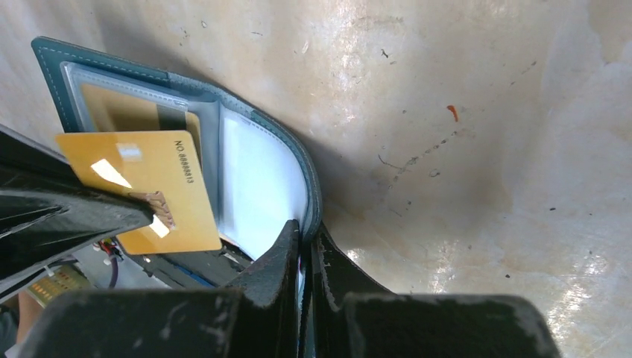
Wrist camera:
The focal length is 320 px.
* **camera depth of pixel x=197, y=156:** 14.9 centimetres
* **true distance pixel x=17, y=189 to pixel x=197, y=156:** 7.3 centimetres
* **depth of pixel x=159, y=199:** 15.8 centimetres
* **pixel x=322, y=72 depth value:** 10.7 centimetres
